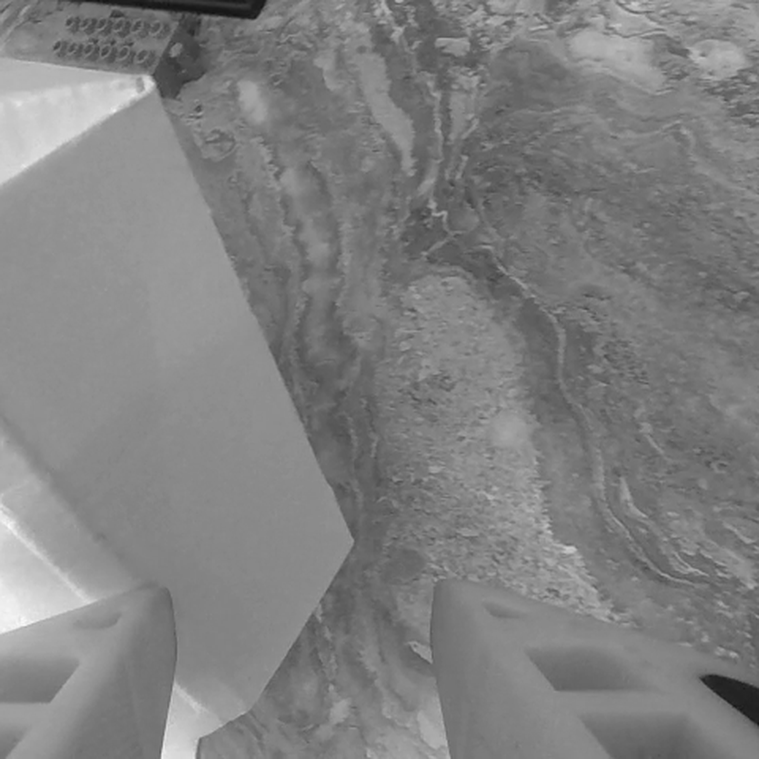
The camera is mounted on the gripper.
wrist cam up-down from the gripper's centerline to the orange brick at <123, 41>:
0.096 m up.
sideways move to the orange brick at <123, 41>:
0.092 m left.
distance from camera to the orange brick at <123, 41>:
0.327 m.
